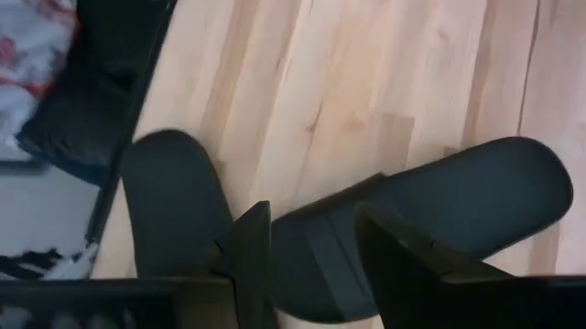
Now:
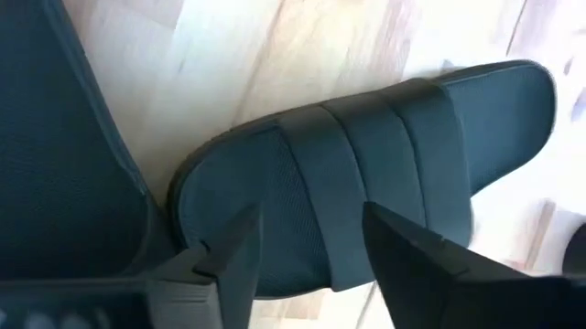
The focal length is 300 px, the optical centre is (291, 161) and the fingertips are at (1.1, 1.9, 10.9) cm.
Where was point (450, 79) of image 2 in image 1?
[442, 161]
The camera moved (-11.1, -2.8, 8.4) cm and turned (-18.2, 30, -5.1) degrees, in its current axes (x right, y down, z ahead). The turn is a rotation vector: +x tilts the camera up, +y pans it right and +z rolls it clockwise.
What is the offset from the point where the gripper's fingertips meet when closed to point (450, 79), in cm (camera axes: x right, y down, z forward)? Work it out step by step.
In image 1: (442, 161)
Lens distortion: small
Without the rotation = (442, 161) rotated by (18.2, -30, 5.1) degrees = (279, 72)
Shift in x = 279 - 450 = -171 px
Pixels from centre = 279 - 291 = -12 px
Depth = (focal length * move right - pixels from centre * move ahead) / shift = (300 * (-11.1) - (-12) * 8.4) / (-171) = (-3330 - (-100.8)) / (-171) = -3229.2 / (-171) = 18.9 cm
Right of the camera ≈ 10.1 cm
Down from the camera ≈ -5.3 cm
From the fingertips = (right, down, depth) - fingertips = (10.1, -5.3, 18.9) - (1.1, 1.9, 10.9) = (9.0, -7.2, 8.0) cm
If I closed now, would that point be between the fingertips? no
